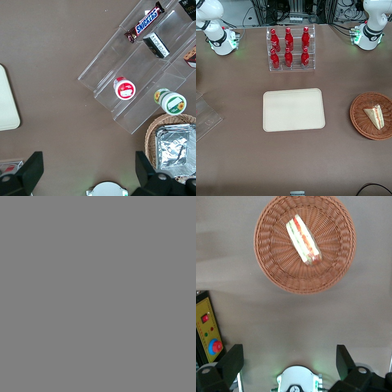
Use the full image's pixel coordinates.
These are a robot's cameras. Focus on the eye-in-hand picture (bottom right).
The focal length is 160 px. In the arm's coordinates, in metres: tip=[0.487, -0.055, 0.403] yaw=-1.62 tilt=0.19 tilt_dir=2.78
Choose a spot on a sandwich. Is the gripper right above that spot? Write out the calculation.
Sandwich: pixel (304, 239)
Going straight down, the gripper lands at: (305, 271)
Gap right in the image ≈ 0.000 m
Gap up in the image ≈ 0.102 m
Image right, in the arm's axes = (cos(yaw), sin(yaw)) = (cos(-1.62), sin(-1.62)) = (-0.049, -0.999)
Image up, in the arm's axes = (-sin(yaw), cos(yaw)) = (0.999, -0.049)
Move = gap right × image right + gap up × image up = 0.000 × (-0.049, -0.999) + 0.102 × (0.999, -0.049) = (0.102, -0.005) m
Goal = tip + move = (0.487, -0.055) + (0.102, -0.005) = (0.589, -0.060) m
Distance to move = √(0.102² + (-0.005)²) = 0.102 m
Lined up (within 0.02 m)? 0.102 ≥ 0.02, so no
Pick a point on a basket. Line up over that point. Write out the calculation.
Basket: pixel (269, 257)
Going straight down, the gripper lands at: (305, 271)
Gap right in the image ≈ -0.114 m
Gap up in the image ≈ 0.048 m
Image right, in the arm's axes = (cos(yaw), sin(yaw)) = (cos(-1.62), sin(-1.62)) = (-0.049, -0.999)
Image up, in the arm's axes = (-sin(yaw), cos(yaw)) = (0.999, -0.049)
Move = gap right × image right + gap up × image up = -0.114 × (-0.049, -0.999) + 0.048 × (0.999, -0.049) = (0.054, 0.112) m
Goal = tip + move = (0.487, -0.055) + (0.054, 0.112) = (0.541, 0.057) m
Distance to move = √(0.054² + 0.112²) = 0.124 m
Lined up before moving (within 0.02 m)? 0.124 ≥ 0.02, so no
